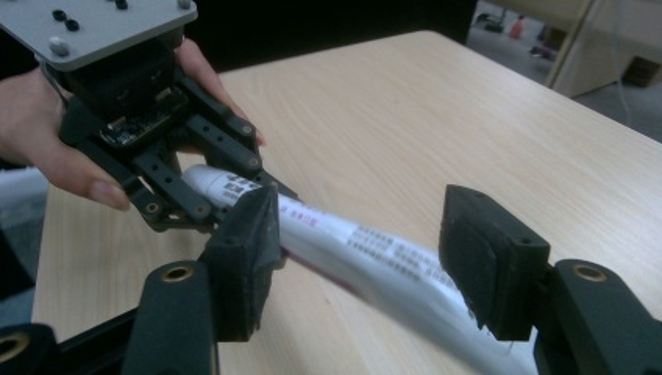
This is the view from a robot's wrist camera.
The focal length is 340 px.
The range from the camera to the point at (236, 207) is 8 centimeters.
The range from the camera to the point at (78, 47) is 13 centimeters.
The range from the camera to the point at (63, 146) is 16 centimeters.
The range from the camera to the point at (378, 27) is 142 centimeters.
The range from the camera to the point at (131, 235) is 28 centimeters.
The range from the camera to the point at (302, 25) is 118 centimeters.
